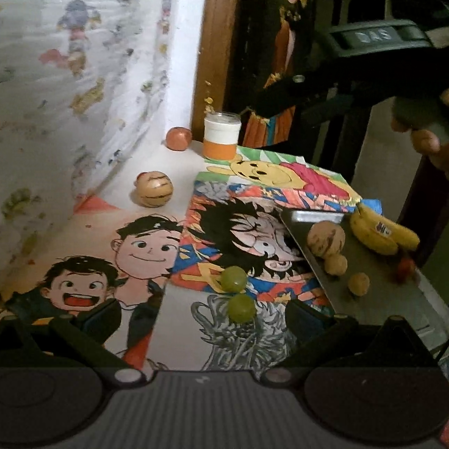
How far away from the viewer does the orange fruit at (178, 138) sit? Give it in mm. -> 594mm
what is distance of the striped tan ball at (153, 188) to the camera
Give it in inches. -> 13.7in
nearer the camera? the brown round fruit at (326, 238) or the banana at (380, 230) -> the brown round fruit
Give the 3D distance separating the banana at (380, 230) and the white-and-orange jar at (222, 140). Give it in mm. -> 386mm
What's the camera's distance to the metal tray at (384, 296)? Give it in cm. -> 26.3cm
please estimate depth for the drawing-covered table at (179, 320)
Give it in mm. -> 215mm
